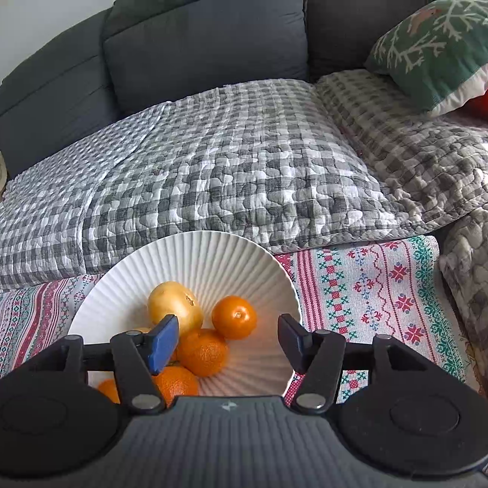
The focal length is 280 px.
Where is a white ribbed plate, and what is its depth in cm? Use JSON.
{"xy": [214, 258], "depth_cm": 24.8}
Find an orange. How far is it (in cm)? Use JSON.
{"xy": [235, 317], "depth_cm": 18.8}
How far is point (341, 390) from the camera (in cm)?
16.5
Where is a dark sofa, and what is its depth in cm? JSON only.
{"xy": [192, 49], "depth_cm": 53.9}
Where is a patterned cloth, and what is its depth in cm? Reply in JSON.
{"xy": [361, 285], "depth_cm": 20.7}
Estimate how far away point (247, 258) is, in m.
0.231
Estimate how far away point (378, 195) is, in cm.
23.7
